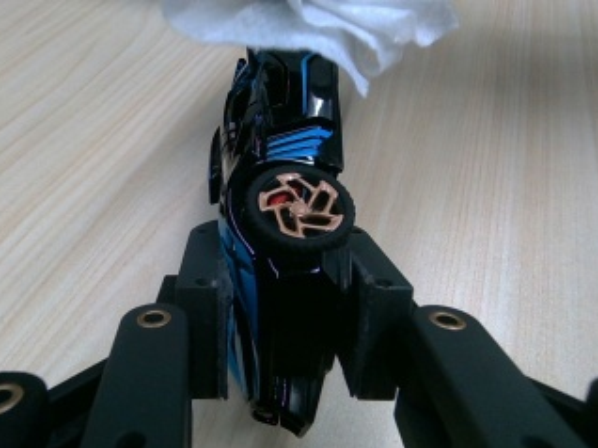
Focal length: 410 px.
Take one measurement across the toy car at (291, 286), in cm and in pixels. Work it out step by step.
True size ~ 8.4 cm
Opposite edges: (264, 51), (308, 427)
Size in the image = sqrt((308 - 264)**2 + (427 - 51)**2) = 379 px
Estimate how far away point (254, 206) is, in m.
0.067
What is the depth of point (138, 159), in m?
0.185
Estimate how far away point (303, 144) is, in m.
0.079
